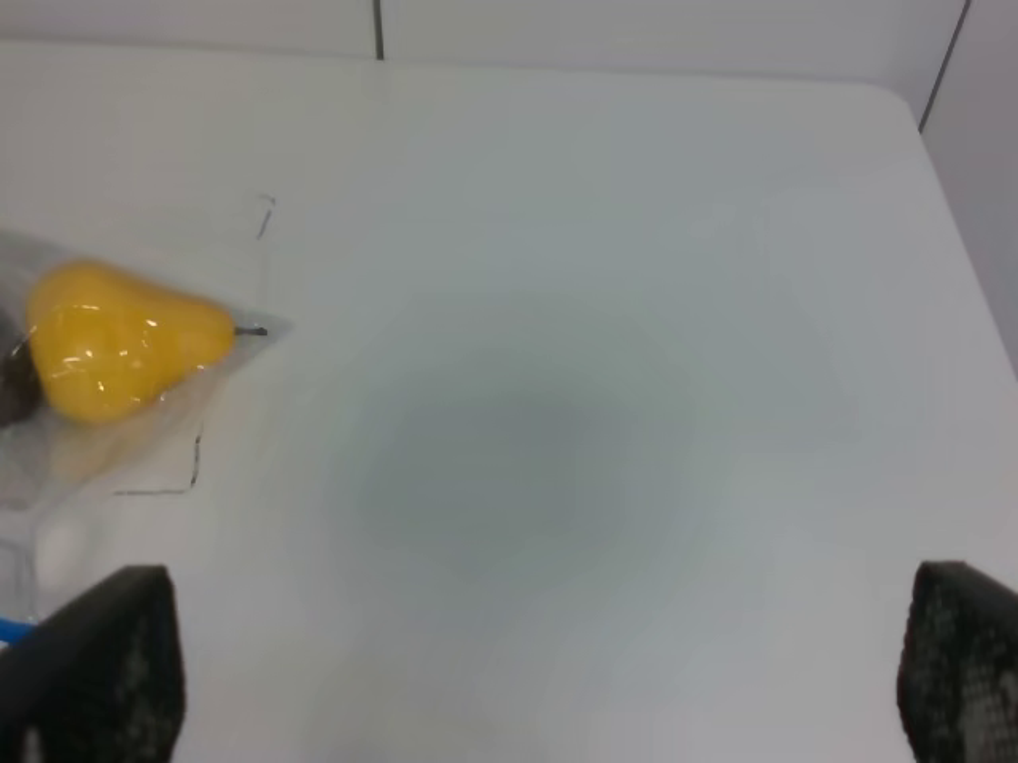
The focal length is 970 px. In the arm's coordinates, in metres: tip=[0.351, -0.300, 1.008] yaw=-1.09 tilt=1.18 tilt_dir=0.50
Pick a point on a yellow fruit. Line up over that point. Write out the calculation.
Yellow fruit: at (115, 337)
Spot straight below the gripper: below the picture
Offset right in the picture ≈ -0.182 m
Offset up in the picture ≈ 0.270 m
Picture right, in the arm's axes = (cos(yaw), sin(yaw)) = (cos(-1.09), sin(-1.09)) = (0.462, -0.887)
Picture up, in the arm's axes = (-sin(yaw), cos(yaw)) = (0.887, 0.462)
Move = offset right * picture right + offset up * picture up = -0.182 * (0.462, -0.887) + 0.270 * (0.887, 0.462) = (0.155, 0.286) m
Target = tip + move = (0.351, -0.300) + (0.155, 0.286) = (0.506, -0.014) m
Distance to move = sqrt(0.155^2 + 0.286^2) = 0.325 m
Already lined up (within 0.02 m)? 0.325 >= 0.02, so no
